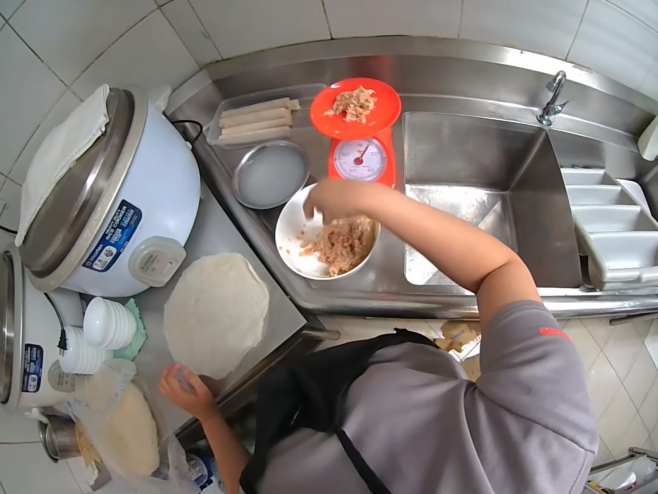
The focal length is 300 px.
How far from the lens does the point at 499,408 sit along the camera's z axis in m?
0.166

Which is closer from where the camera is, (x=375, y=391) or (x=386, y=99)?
(x=375, y=391)

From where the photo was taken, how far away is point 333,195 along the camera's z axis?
383 millimetres

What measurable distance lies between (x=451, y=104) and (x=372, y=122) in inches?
12.49

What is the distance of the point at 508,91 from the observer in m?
0.610

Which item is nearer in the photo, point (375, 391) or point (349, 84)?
point (375, 391)

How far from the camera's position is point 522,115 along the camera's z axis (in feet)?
1.984

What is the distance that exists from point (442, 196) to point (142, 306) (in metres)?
0.961

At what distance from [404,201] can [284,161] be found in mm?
335

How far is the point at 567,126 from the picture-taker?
1.875 feet

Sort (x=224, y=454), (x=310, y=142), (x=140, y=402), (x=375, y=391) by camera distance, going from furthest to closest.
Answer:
(x=310, y=142) → (x=140, y=402) → (x=224, y=454) → (x=375, y=391)

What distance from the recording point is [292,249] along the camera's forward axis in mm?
573

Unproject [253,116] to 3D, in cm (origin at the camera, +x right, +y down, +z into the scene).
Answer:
(-20.1, -34.5, 71.2)

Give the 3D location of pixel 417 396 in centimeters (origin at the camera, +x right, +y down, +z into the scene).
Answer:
(7.5, 12.6, 22.0)

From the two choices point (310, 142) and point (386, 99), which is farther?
point (310, 142)

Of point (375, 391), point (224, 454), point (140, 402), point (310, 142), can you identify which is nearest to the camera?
point (375, 391)

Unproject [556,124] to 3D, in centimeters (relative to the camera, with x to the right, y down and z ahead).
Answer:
(60.6, -34.2, 57.2)

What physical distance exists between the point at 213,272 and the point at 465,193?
0.844 metres

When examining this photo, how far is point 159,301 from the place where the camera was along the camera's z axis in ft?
1.892

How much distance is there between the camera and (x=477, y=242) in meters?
0.331

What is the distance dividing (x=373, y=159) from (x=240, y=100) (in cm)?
44.3

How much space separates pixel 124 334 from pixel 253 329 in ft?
1.012

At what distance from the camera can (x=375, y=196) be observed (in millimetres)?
368
